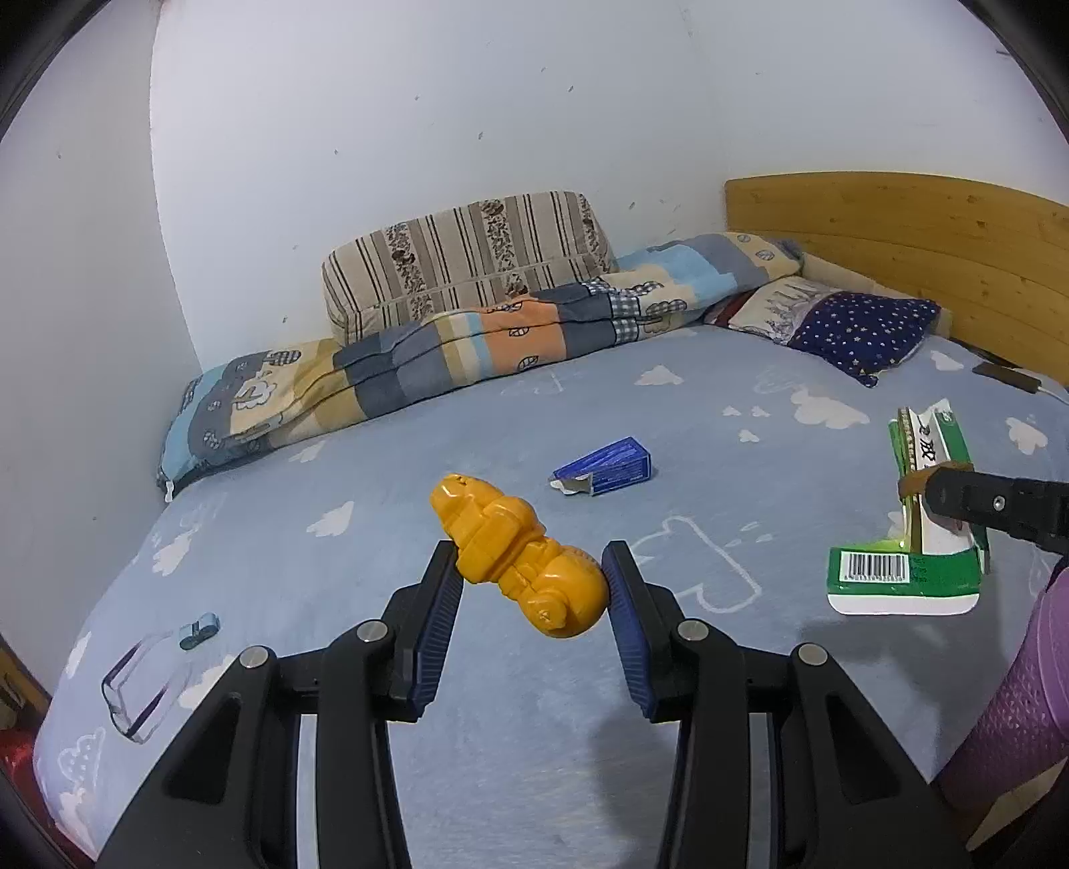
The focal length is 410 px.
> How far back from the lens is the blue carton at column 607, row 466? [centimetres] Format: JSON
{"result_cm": 42.8}
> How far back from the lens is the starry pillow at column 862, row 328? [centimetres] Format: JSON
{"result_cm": 57.3}
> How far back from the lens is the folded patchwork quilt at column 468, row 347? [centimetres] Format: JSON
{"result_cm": 83.7}
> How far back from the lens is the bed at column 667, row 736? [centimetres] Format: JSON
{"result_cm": 20.2}
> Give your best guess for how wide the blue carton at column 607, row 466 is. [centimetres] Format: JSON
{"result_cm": 4.8}
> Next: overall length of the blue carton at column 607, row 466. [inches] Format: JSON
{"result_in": 4.6}
